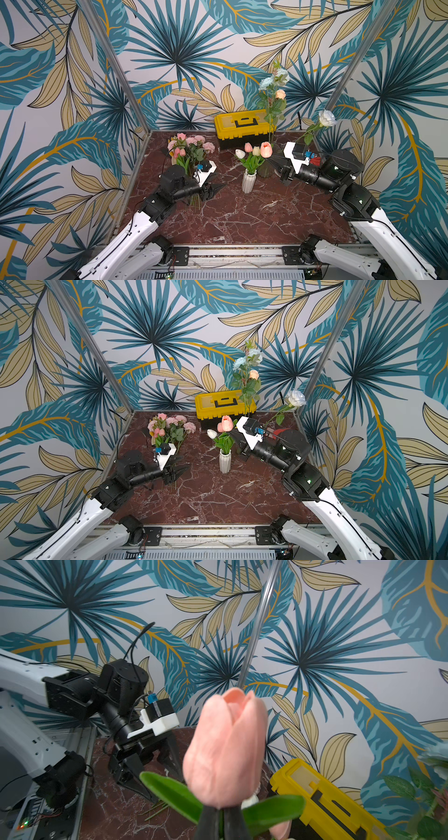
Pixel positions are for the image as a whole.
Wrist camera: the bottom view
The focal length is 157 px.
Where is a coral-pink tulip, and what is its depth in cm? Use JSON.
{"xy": [225, 749], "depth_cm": 5.9}
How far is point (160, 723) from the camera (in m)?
0.228
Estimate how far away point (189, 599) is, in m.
0.642
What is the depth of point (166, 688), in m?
0.781
